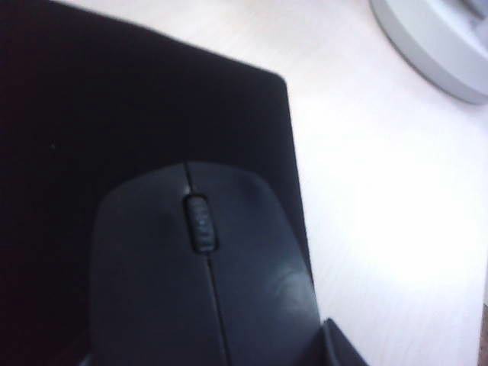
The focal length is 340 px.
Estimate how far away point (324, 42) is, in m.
0.30
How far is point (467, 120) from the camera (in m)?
0.35
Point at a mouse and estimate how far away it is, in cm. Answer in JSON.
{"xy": [200, 281], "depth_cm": 8.6}
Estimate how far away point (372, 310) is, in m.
0.19
